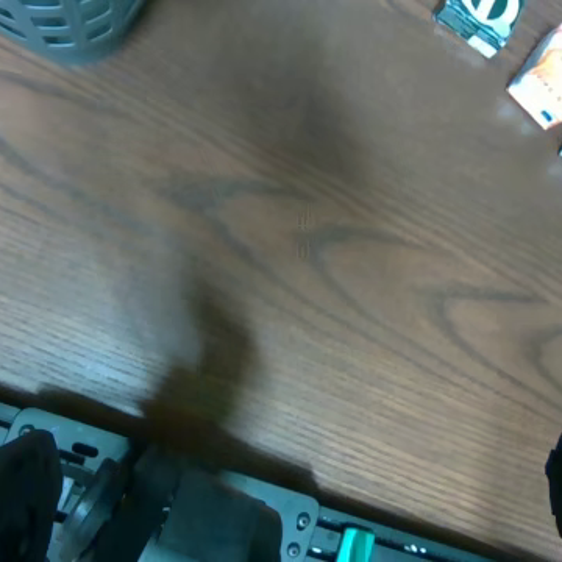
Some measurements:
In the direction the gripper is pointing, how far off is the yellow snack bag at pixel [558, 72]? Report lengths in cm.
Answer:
38.8 centimetres
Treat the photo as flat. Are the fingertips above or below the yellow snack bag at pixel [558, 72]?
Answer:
below
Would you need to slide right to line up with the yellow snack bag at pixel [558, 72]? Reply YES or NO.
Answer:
YES
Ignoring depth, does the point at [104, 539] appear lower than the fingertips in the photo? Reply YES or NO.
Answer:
YES
